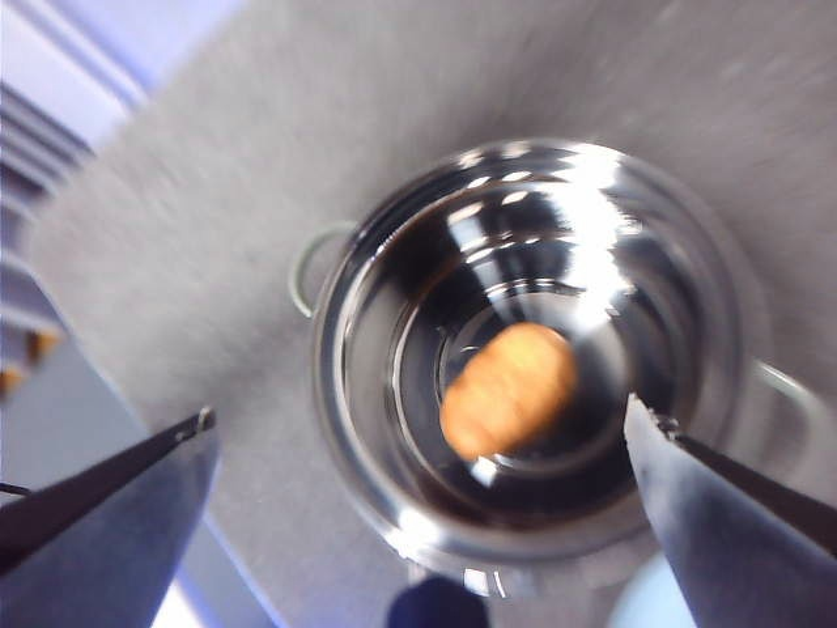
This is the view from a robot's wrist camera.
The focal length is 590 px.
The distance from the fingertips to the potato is 8 in.
